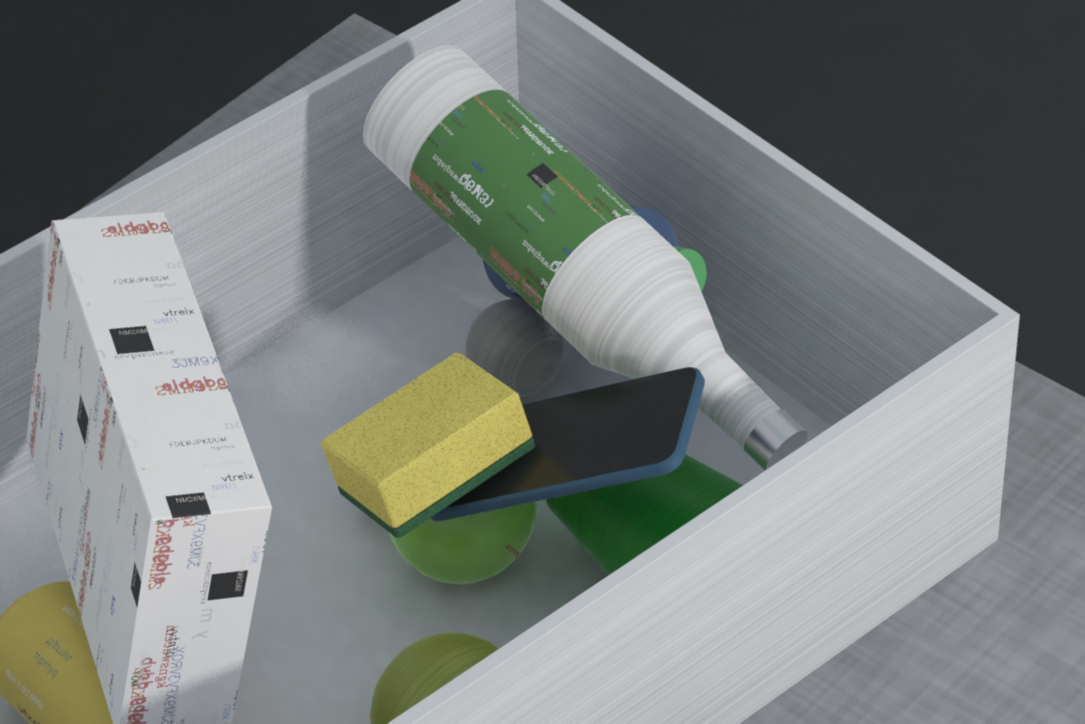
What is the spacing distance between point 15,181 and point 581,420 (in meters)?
1.446

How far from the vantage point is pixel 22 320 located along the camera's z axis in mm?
1865

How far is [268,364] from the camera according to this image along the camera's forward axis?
79.23 inches

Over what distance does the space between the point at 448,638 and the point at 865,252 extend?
0.316m

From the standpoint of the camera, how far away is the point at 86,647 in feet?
5.781

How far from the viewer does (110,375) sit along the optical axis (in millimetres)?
1669

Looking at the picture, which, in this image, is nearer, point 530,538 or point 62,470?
point 62,470

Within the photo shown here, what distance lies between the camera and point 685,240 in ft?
6.528

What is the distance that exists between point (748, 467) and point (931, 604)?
14.1 centimetres

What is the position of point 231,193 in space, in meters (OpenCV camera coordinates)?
(-0.174, -0.094, 1.927)

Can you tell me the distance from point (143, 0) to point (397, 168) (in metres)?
1.486

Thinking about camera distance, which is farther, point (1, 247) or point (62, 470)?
point (1, 247)

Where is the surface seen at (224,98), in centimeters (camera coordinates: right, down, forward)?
(-29.8, -24.6, 321.5)

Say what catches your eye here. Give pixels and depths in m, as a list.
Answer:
- box (145, 471): 1.626 m
- sponge (428, 444): 1.759 m

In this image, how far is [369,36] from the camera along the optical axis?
223.8 centimetres

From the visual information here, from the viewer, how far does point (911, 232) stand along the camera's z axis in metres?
3.055

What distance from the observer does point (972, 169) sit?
311.5 cm
